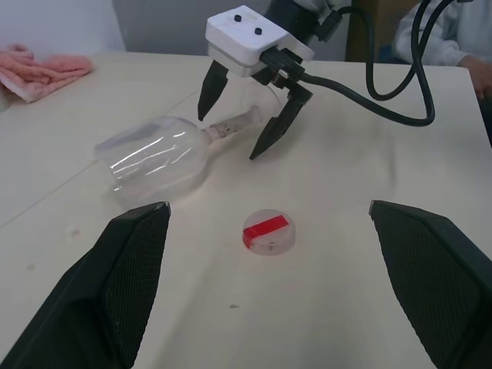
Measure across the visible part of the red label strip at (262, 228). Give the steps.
True span ≈ 3.5 cm
Endpoints: (244, 240), (283, 216)
Apparent span = √((283 - 244)² + (240 - 216)²) = 46 px
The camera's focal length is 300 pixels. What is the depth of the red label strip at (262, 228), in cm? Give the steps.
Depth = focal length · true span / apparent span = 300 · 3.5 / 46 = 22.8 cm
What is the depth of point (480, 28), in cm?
76.1
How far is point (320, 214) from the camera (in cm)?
24.2
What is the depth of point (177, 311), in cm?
19.0
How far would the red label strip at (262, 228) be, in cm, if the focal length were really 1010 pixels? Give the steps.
Depth = focal length · true span / apparent span = 1010 · 3.5 / 46 = 76.8 cm
